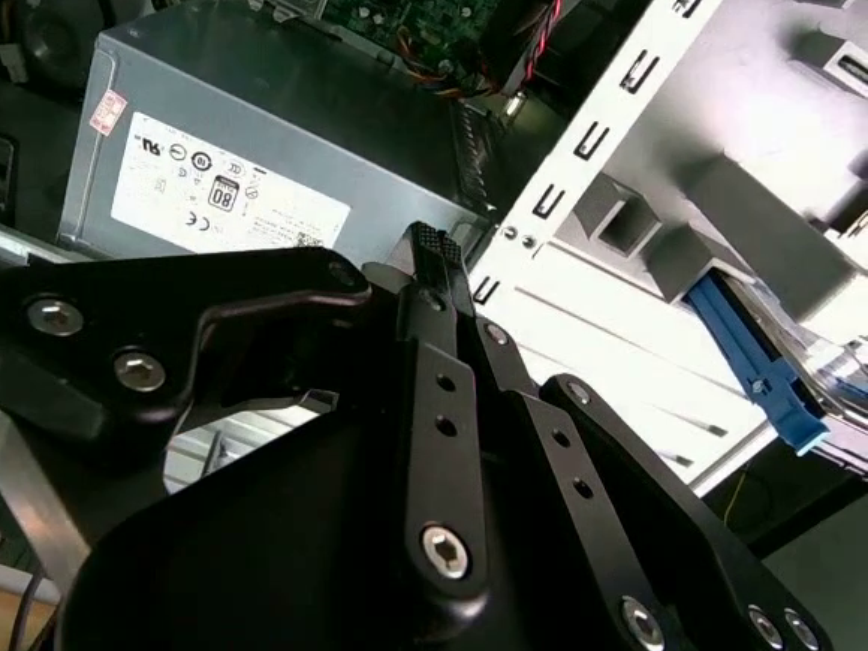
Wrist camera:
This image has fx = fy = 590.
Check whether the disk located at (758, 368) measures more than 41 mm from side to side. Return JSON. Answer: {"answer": false}
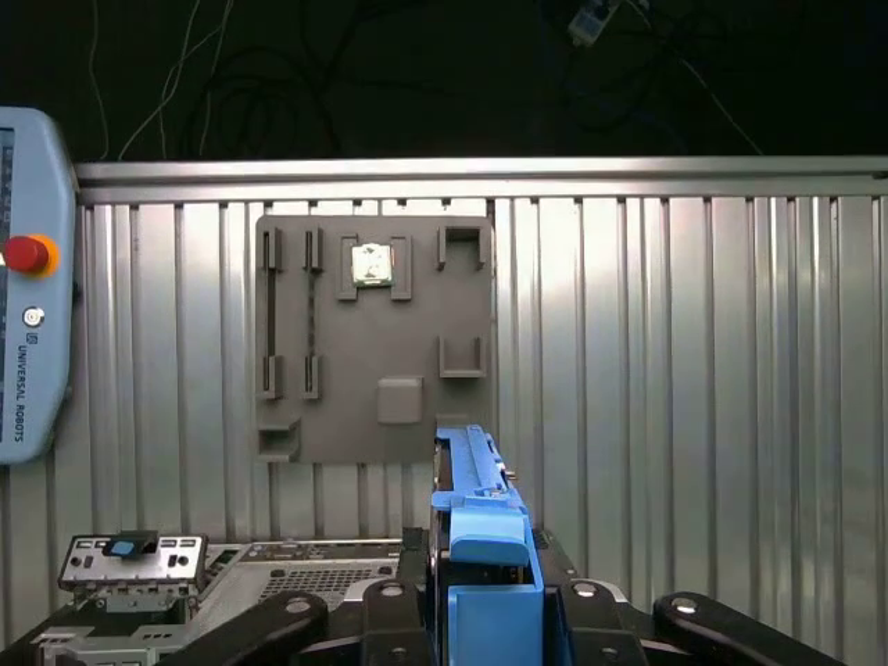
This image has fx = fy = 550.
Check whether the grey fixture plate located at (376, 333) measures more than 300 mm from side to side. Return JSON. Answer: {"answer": false}
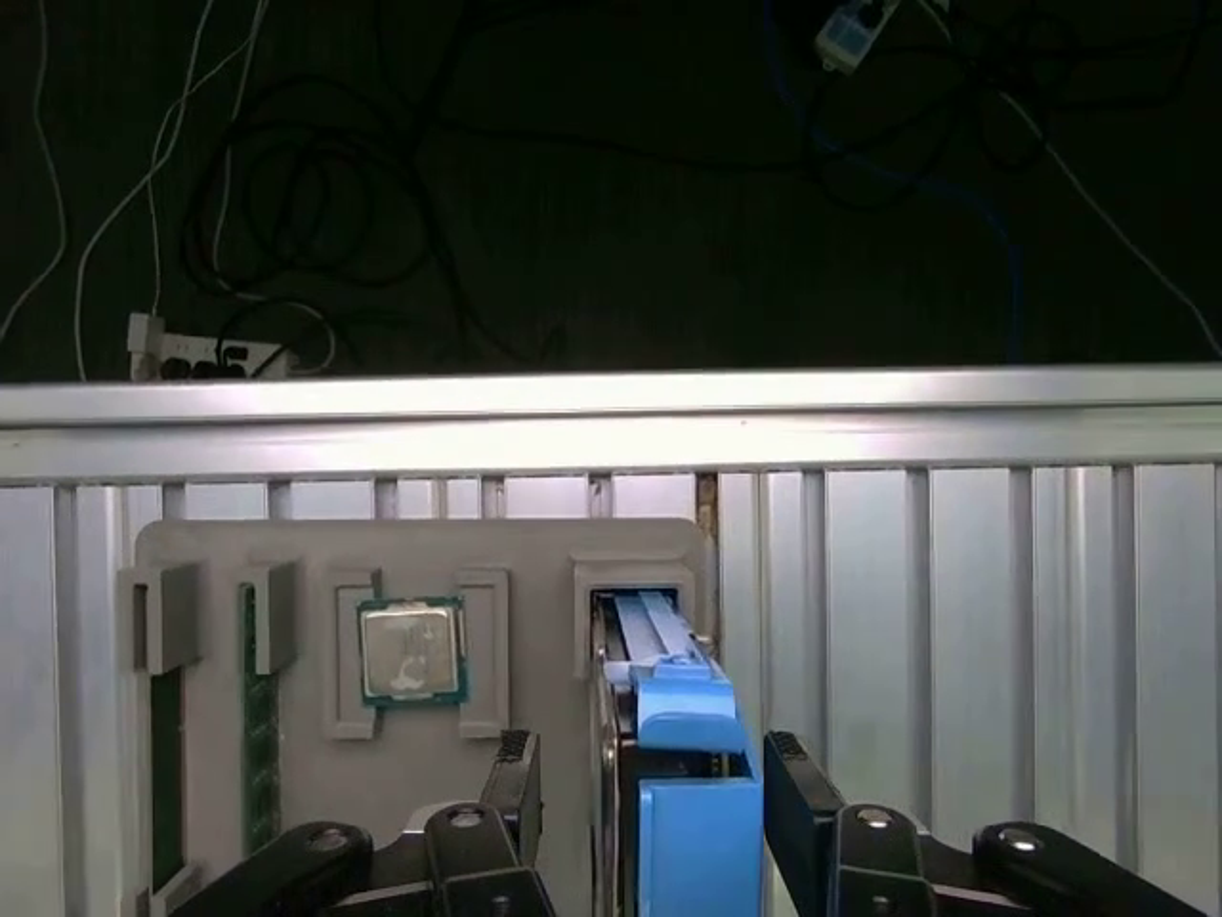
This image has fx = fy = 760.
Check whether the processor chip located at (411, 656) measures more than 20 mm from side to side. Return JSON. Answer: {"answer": true}
